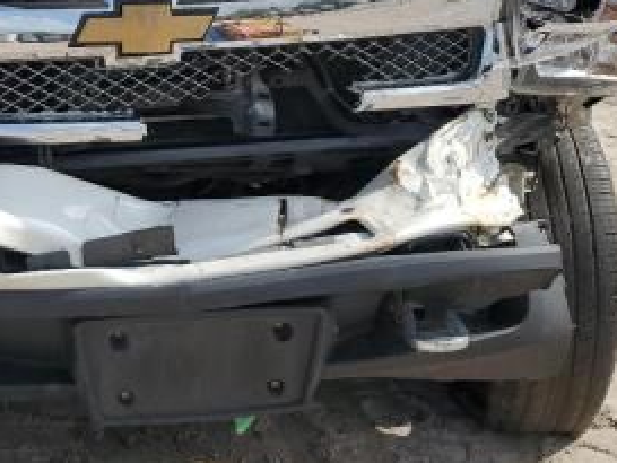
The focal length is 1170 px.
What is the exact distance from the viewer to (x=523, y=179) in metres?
2.34

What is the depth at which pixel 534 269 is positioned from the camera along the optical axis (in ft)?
6.96

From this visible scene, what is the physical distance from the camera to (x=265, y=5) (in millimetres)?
2039

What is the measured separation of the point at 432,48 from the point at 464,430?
1.18m

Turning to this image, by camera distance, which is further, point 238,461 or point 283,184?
point 238,461

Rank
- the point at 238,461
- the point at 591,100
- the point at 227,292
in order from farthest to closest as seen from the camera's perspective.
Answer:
the point at 238,461
the point at 591,100
the point at 227,292

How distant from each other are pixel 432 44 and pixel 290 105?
0.29 meters

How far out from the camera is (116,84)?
6.95 ft

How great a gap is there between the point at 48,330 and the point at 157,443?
3.12 ft

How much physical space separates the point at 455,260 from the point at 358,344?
270mm

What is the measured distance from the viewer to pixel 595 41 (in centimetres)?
221

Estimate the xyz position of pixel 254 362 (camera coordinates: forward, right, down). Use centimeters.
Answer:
(209, -10, 23)

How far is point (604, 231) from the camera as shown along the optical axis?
2541 millimetres

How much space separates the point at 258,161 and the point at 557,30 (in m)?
0.60

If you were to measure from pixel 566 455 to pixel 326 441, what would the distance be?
57cm

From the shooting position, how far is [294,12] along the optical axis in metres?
2.06

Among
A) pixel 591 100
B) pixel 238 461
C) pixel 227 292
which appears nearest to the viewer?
pixel 227 292

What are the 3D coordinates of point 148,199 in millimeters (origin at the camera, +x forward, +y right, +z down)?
(2204, -304, -59)

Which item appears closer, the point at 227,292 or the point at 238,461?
the point at 227,292

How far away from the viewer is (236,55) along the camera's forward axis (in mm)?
2142

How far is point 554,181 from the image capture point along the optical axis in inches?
99.6

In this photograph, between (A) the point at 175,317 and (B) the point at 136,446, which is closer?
(A) the point at 175,317

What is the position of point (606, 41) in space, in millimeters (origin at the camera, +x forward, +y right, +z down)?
(2221, 549, -354)
